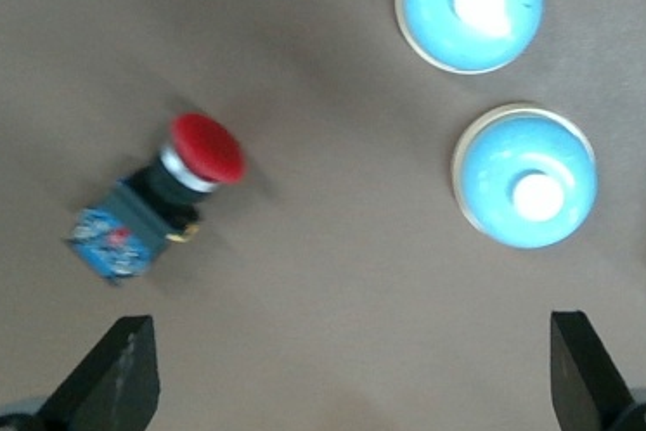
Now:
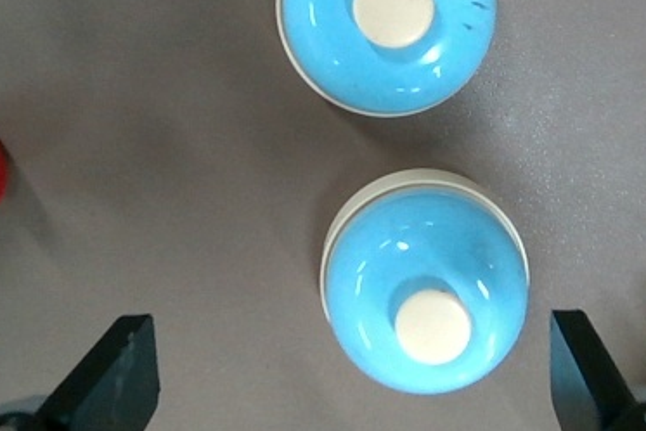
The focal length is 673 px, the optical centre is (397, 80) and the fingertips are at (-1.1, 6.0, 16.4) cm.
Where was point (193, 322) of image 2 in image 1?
[373, 232]
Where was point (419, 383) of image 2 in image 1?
[535, 239]
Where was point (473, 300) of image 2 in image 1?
[560, 180]
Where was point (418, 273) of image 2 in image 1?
[521, 170]
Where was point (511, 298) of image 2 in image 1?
[585, 179]
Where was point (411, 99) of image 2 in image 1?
[498, 58]
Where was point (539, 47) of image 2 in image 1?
[574, 8]
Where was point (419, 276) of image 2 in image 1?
[522, 171]
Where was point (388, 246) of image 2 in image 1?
[498, 156]
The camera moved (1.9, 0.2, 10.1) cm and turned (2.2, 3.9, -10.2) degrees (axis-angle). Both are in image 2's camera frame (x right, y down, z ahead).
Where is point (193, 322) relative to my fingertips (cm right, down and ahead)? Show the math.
Same point in image 1: (373, 232)
Lens distortion: small
Corrected for the turn = (373, 232) rotated by (-2.2, -3.9, 10.2) degrees = (297, 249)
Parallax in x = 297 - 193 = 104 px
Pixels from centre = 297 - 397 = -100 px
Depth = (focal length * move right - pixels from centre * move ahead) / parallax = (673 * 1.9 - (-100) * 10.1) / 104 = (1278.7 - (-1010)) / 104 = 2288.7 / 104 = 22.0 cm
Right of the camera = (x - centre x) * depth / focal length = (193 - 397) * 22.0 / 673 = -6.7 cm
Down from the camera = (y - centre y) * depth / focal length = (322 - 80) * 22.0 / 673 = 7.9 cm
Offset = (right, down, depth) - fingertips = (-6.7, 7.9, 22.0) - (-1.1, 6.0, 16.4) = (-5.6, 1.9, 5.6) cm
Would the fingertips close on that exact spot? no
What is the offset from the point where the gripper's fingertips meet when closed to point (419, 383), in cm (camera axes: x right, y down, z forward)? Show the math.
Same point in image 1: (535, 239)
Lens distortion: small
Corrected for the turn = (535, 239) rotated by (-2.2, -3.9, 10.2) degrees = (457, 283)
Parallax in y = 283 - 383 = -100 px
Pixels from centre = 283 - 80 = 203 px
Depth = (focal length * move down - pixels from centre * move ahead) / parallax = (673 * 0.2 - 203 * 10.1) / (-100) = (134.6 - 2050.3) / (-100) = -1915.7 / (-100) = 19.2 cm
Right of the camera = (x - centre x) * depth / focal length = (419 - 397) * 19.2 / 673 = 0.6 cm
Down from the camera = (y - centre y) * depth / focal length = (383 - 80) * 19.2 / 673 = 8.6 cm
Offset = (right, down, depth) - fingertips = (0.6, 8.6, 19.2) - (-1.1, 6.0, 16.4) = (1.7, 2.6, 2.8) cm
Would the fingertips close on that exact spot? no
